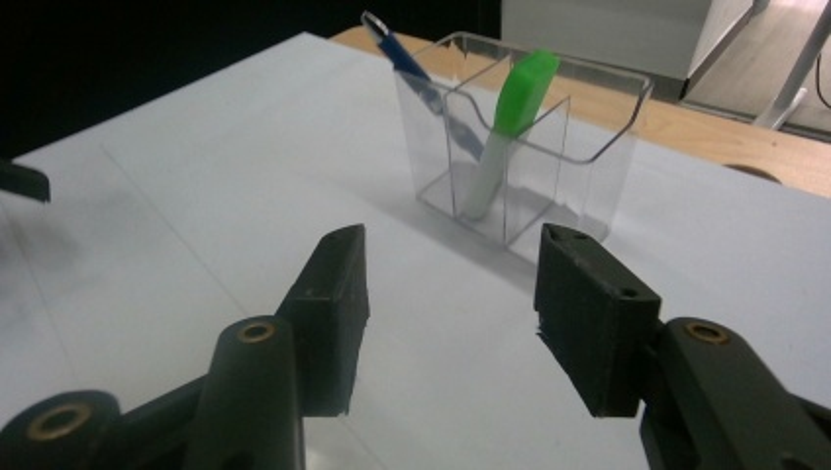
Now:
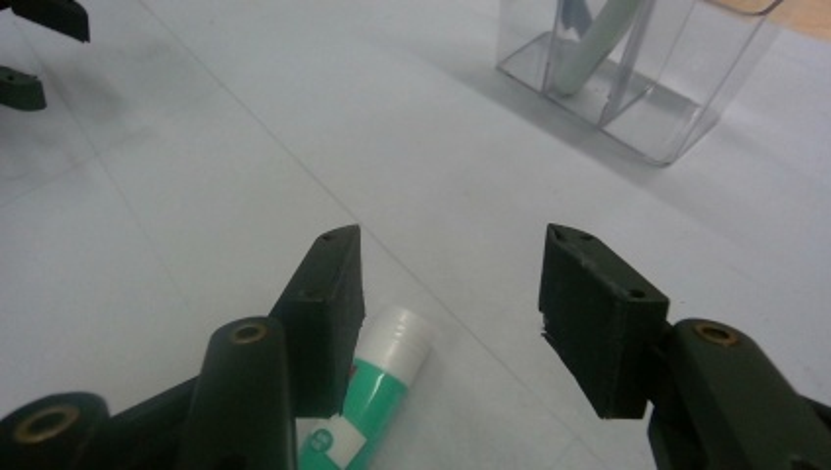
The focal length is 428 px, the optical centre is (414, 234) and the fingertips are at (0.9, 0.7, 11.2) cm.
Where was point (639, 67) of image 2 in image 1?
[536, 188]
